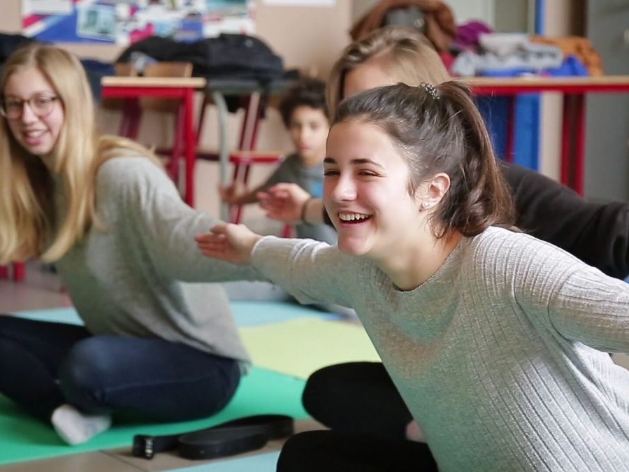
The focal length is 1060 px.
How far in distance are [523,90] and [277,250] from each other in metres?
3.71

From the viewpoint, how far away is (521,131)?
6228 millimetres

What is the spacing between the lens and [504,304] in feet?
4.39

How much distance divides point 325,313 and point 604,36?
3.80 m

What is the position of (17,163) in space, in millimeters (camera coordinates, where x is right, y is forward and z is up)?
(-698, 2507, 169)

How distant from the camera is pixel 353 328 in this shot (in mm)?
3537

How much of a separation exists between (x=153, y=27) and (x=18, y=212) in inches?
143

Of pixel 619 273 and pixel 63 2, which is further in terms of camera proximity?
pixel 63 2

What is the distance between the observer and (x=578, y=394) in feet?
4.47

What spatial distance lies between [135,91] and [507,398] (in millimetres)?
3437

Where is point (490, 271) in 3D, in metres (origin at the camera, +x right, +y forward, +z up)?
(0.22, 1.36, -0.05)

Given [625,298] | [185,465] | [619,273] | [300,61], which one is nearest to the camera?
[625,298]

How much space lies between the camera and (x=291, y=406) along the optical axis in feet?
8.46

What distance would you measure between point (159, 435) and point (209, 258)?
416mm

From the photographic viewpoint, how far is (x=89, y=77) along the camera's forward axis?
13.9 feet

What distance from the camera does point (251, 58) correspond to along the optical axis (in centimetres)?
503

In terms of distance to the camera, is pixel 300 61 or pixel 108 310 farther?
pixel 300 61

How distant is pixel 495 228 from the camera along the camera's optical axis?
4.71ft

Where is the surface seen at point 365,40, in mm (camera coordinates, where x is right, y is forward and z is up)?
(98, 2051, 378)

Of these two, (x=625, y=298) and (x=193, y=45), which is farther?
(x=193, y=45)

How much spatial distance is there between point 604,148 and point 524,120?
96 cm

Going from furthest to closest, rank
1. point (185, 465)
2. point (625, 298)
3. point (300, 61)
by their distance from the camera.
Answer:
point (300, 61) > point (185, 465) > point (625, 298)

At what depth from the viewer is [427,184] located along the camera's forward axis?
1456 millimetres
